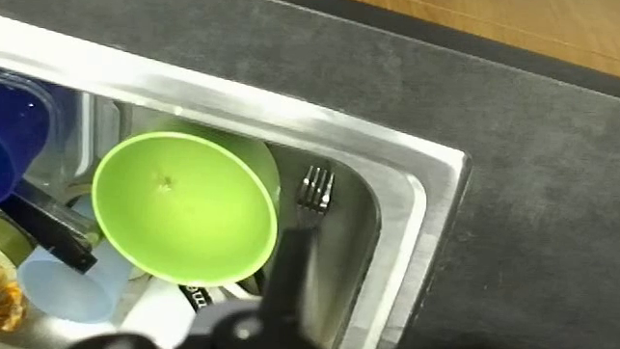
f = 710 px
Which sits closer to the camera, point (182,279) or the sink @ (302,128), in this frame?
The sink @ (302,128) is in front.
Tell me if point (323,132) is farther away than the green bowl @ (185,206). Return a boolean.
False
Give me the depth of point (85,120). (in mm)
It's about 589mm away.
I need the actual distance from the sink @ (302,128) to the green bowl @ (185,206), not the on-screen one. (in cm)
Approximately 20cm.
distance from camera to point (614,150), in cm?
The depth is 41cm.
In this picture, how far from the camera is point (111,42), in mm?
About 443mm from the camera.
